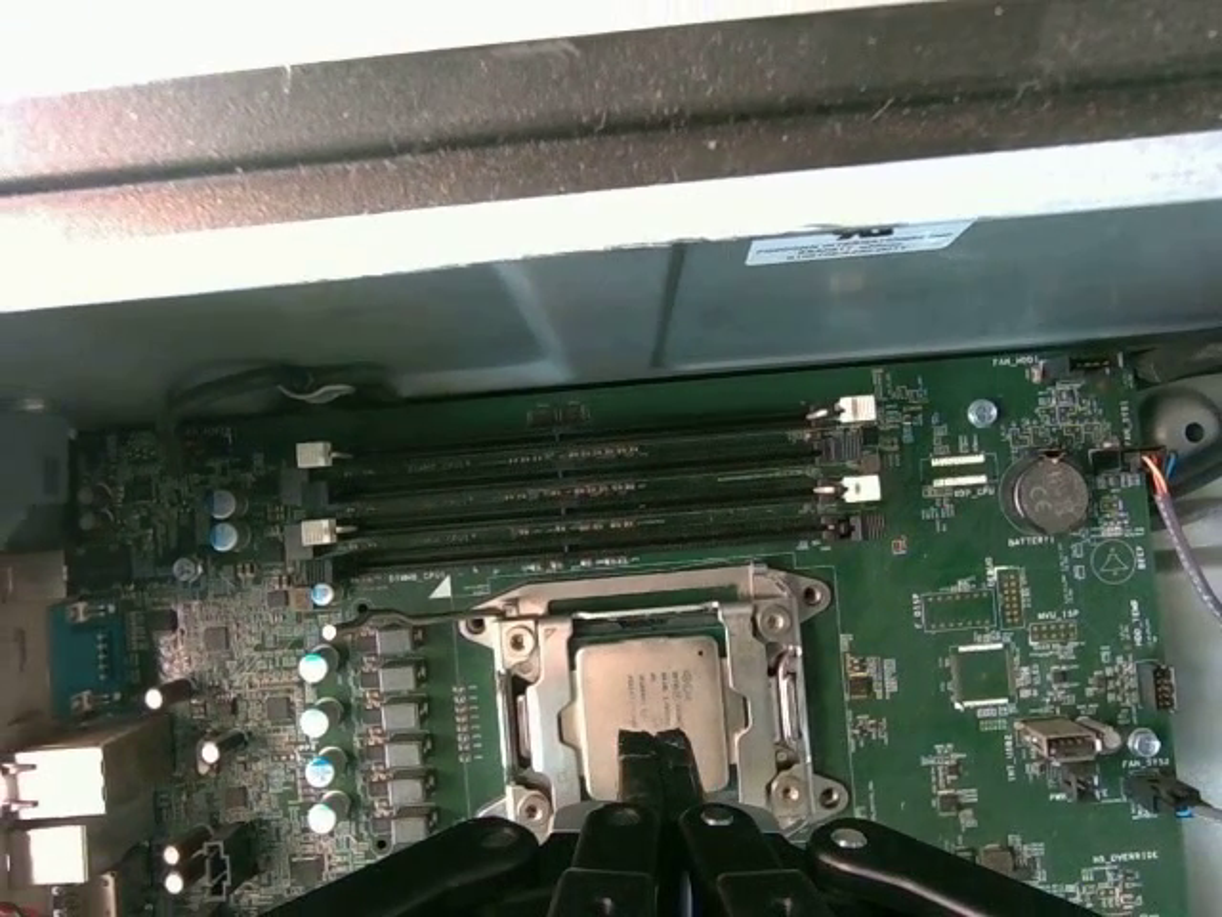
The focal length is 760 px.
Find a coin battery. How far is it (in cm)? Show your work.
Position in the image: (1047, 497)
Opposite edges: (999, 492), (1091, 492)
Span in pixels = 1091 − 999 = 92 px
Actual span ≈ 2.3 cm
Distance from the camera = focal length × actual span / span in pixels = 760 × 2.3 / 92 = 19.0 cm
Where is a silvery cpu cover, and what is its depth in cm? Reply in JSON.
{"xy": [539, 717], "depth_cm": 20.1}
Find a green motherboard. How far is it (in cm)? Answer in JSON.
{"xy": [972, 650], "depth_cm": 20.7}
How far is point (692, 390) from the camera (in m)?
0.211
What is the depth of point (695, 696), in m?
0.200
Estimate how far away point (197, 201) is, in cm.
6.5
